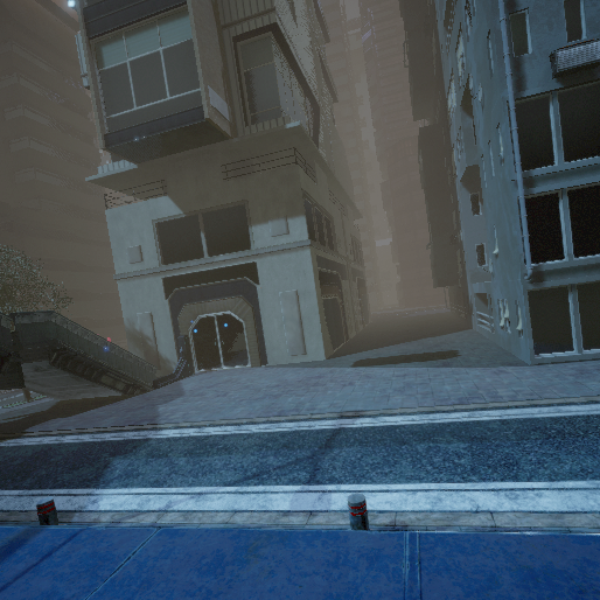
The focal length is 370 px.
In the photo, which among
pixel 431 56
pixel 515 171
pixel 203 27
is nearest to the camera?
pixel 515 171

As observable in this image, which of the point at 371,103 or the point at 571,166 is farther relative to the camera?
the point at 371,103

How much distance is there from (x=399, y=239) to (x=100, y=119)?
1962 inches

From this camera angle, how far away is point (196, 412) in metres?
12.4

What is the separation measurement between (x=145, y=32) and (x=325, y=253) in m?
13.8

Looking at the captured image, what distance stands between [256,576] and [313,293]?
714 inches

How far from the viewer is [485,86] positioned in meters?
13.9

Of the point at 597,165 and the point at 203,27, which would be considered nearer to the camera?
the point at 597,165

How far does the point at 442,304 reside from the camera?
5796 cm

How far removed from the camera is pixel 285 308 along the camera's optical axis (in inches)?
786

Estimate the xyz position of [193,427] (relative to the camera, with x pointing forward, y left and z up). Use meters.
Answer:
(10.94, 3.11, -3.79)

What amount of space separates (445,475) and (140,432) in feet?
29.6

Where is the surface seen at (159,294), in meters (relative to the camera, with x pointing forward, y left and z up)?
(22.23, 8.08, 0.21)

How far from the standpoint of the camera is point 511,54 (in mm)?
11924

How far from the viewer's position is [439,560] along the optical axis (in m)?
1.42

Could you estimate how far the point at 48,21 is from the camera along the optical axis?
4188 centimetres

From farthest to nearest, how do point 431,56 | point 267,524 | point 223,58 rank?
point 431,56
point 223,58
point 267,524

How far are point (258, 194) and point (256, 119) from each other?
418 cm

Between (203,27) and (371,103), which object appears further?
(371,103)

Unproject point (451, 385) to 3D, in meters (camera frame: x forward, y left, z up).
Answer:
(10.91, -4.60, -2.62)

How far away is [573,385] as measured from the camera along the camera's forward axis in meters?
9.16

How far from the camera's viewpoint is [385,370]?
1451 centimetres

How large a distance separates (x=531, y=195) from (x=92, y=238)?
44.1m
